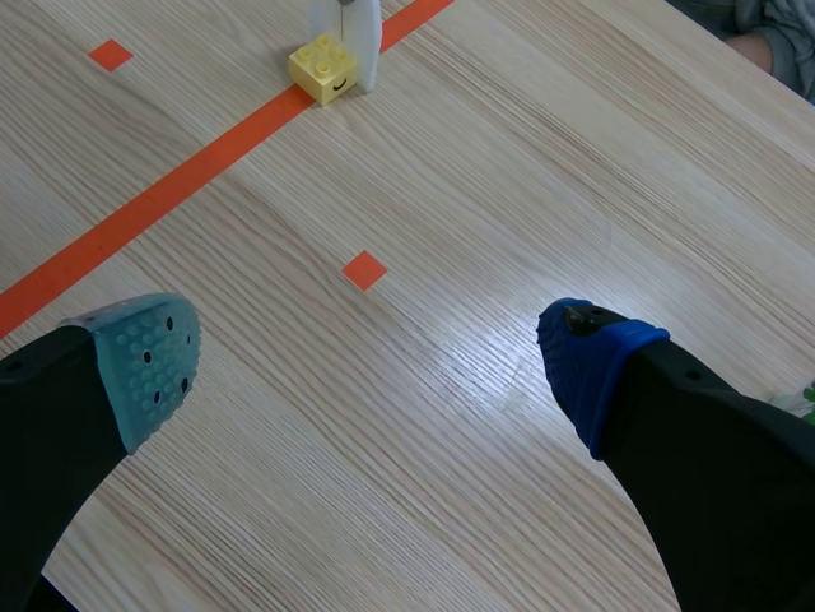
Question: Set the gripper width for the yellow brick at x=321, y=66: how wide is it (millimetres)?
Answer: 37

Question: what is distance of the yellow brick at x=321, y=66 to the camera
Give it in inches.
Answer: 12.6

